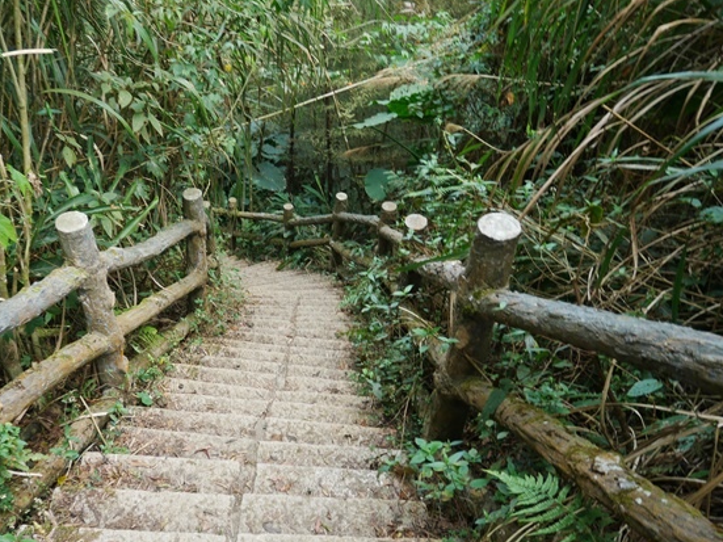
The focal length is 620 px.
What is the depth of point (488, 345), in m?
1.970
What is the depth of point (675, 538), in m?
1.210
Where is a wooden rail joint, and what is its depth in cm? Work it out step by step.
Position in the image: (471, 324)
Edge pixels: (440, 437), (503, 214)
Apparent span = √((503 - 440)² + (437 - 214)²) = 232 px
Physical span ≈ 72.8 cm
Depth = focal length × physical span / apparent span = 620 × 72.8 / 232 = 194.6 cm
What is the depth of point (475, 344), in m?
1.969
